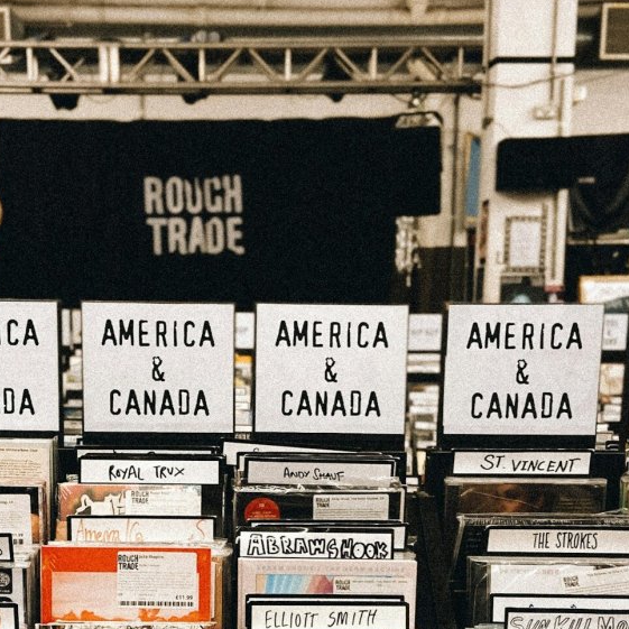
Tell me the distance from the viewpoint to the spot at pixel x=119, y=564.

0.893 m

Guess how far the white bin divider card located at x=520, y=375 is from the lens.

0.997 m

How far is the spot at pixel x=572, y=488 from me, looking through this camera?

0.988 m

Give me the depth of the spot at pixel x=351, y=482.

0.963 m

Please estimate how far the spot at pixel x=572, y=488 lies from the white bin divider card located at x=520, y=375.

0.115 m

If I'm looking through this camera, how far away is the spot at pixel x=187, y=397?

1.008 m

